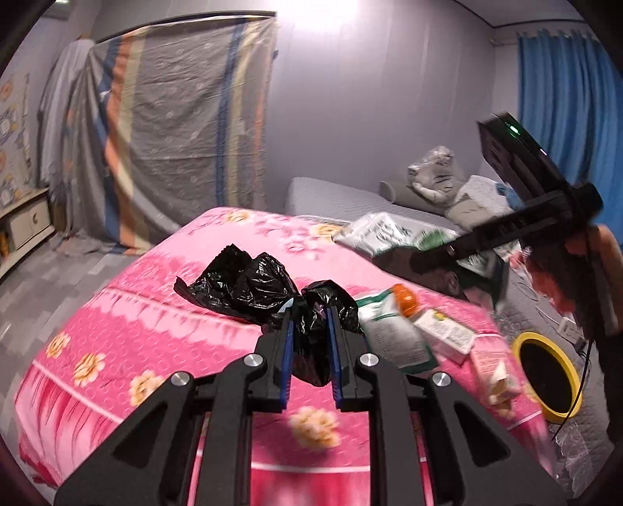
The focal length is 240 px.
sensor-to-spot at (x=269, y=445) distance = 160 mm.
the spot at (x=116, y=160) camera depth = 1116 mm.
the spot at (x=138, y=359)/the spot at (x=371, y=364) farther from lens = The spot at (x=138, y=359).
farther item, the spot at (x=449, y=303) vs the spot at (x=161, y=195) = The spot at (x=161, y=195).
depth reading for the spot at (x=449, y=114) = 1751 mm.
